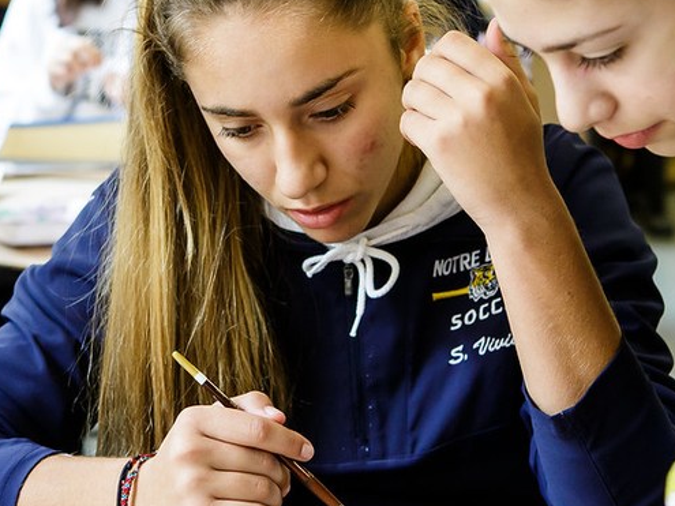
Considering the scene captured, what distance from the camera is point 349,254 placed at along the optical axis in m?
1.44

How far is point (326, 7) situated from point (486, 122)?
260 millimetres

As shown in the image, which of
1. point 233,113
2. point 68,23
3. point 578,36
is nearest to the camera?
point 578,36

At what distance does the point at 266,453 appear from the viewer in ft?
3.94

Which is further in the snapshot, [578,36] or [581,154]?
[581,154]

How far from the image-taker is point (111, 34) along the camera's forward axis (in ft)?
12.1

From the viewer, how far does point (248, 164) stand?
1.38 m

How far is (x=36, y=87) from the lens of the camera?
363 centimetres

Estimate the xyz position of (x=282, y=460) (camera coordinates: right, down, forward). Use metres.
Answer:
(-0.04, 0.17, 1.23)

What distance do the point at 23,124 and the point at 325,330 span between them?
1.71m

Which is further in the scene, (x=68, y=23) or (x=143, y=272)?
(x=68, y=23)

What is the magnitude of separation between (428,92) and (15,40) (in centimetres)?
277

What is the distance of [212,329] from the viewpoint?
1.41m

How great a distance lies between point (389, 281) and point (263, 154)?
0.56ft

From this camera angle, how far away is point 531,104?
1.25m

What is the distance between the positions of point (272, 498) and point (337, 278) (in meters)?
0.33

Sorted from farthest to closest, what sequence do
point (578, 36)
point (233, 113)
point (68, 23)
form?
point (68, 23)
point (233, 113)
point (578, 36)

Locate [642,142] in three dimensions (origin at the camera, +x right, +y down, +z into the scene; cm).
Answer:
(22, -8, 113)

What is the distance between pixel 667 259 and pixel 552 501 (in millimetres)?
4673

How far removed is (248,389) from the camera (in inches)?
55.4

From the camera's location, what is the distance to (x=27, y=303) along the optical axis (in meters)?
1.47

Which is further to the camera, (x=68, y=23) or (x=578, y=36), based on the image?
(x=68, y=23)

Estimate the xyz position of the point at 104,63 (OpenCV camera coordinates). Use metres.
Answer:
(-0.54, -0.44, 3.54)
